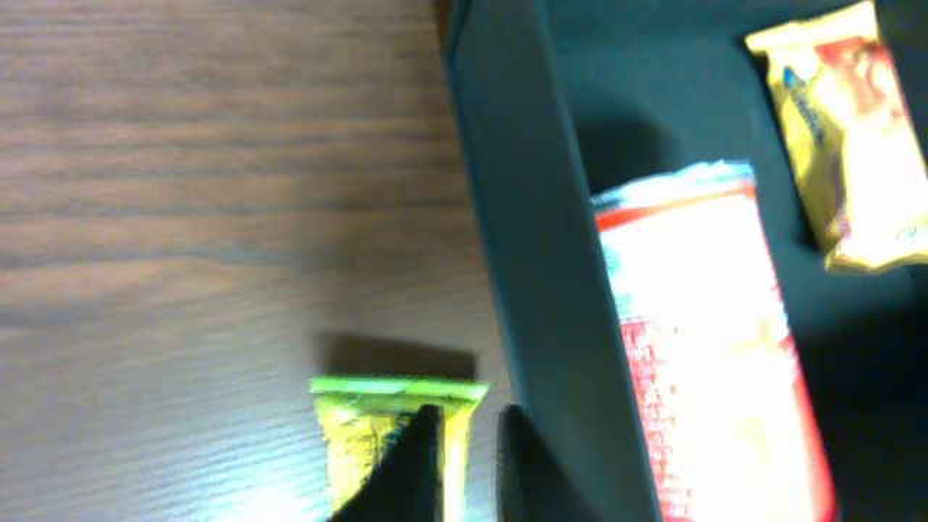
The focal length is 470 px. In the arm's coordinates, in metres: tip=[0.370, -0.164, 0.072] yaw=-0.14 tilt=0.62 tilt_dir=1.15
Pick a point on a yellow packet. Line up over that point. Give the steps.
Yellow packet: pixel (843, 110)
Going straight down, the gripper lands at: (426, 385)
Gap right in the picture ≈ 0.158 m
Gap up in the picture ≈ 0.104 m
Picture right, in the arm's axes = (cos(yaw), sin(yaw)) = (cos(-0.14), sin(-0.14)) = (0.990, -0.140)
Picture up, in the arm's axes = (-sin(yaw), cos(yaw)) = (0.140, 0.990)
Move = gap right · picture right + gap up · picture up = 0.158 · (0.990, -0.140) + 0.104 · (0.140, 0.990) = (0.171, 0.081) m
Goal = tip + move = (0.370, -0.164) + (0.171, 0.081) = (0.541, -0.083) m
Distance to move = √(0.171² + 0.081²) = 0.189 m
Lined up to begin with (within 0.02 m)? 0.189 ≥ 0.02, so no
